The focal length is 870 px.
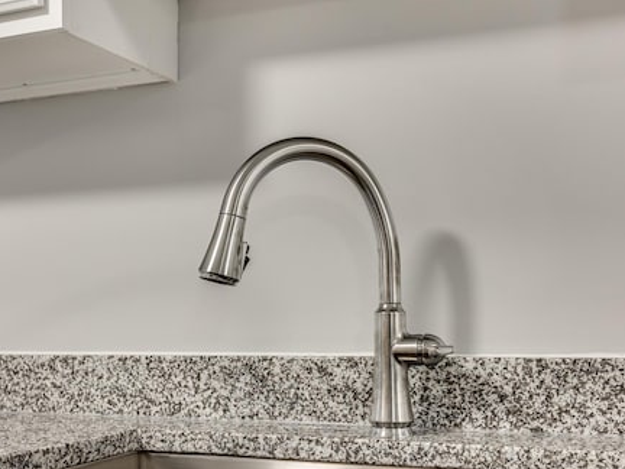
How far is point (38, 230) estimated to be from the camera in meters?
1.49

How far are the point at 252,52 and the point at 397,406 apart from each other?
594 mm

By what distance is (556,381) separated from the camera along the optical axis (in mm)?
1126

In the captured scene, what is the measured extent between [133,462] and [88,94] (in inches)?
24.7

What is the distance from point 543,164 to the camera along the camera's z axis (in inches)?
46.6

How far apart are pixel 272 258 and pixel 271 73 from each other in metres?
0.29

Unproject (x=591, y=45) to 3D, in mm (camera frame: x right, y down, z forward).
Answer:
(371, -251, 1172)

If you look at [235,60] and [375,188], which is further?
[235,60]

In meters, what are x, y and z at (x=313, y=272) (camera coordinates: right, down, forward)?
(0.00, 0.06, 1.29)

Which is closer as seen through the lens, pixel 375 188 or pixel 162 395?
pixel 375 188

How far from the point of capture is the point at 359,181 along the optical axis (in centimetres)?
114

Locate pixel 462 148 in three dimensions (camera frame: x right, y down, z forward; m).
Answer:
(0.21, -0.12, 1.23)

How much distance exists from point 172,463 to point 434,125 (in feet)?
1.96

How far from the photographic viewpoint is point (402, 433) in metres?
1.11

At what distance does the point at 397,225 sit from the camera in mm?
1248

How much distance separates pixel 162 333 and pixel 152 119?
0.35 metres

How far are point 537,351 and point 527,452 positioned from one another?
18cm

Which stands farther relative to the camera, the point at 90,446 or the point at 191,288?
the point at 191,288

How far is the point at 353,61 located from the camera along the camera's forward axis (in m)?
1.30

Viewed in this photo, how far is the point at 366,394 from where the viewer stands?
1.22 m

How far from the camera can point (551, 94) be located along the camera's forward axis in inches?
46.7
